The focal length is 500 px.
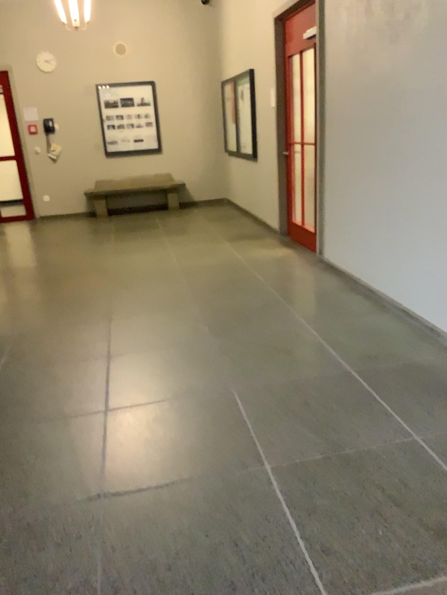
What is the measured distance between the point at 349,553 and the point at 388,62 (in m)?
3.00

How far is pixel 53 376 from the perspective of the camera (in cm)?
304

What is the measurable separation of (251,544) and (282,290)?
270 cm

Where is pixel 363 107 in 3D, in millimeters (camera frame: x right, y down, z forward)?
(1053, -1380, 3744)

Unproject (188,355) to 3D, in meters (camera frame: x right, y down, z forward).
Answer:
(-0.21, 0.41, 3.17)

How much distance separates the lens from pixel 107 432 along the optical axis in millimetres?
2441

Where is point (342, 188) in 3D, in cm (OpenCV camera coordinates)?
(103, -89, 432)

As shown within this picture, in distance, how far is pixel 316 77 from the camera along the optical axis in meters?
4.55

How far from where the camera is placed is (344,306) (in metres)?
3.80

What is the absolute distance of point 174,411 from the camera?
2576 mm

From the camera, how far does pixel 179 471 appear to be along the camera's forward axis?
2.13 metres

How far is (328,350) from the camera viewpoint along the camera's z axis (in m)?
3.12

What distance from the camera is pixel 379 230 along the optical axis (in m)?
3.75

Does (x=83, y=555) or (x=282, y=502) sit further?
(x=282, y=502)

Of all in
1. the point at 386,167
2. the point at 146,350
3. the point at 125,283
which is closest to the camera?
the point at 146,350

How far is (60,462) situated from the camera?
225cm

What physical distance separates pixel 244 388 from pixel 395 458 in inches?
35.5

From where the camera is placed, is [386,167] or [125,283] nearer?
[386,167]

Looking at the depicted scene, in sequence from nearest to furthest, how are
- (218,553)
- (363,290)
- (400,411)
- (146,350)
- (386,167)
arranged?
(218,553) < (400,411) < (146,350) < (386,167) < (363,290)

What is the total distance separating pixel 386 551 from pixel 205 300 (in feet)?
8.79

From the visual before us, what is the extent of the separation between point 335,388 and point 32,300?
2.91 metres

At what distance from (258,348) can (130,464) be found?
4.12ft

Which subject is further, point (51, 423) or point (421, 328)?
point (421, 328)
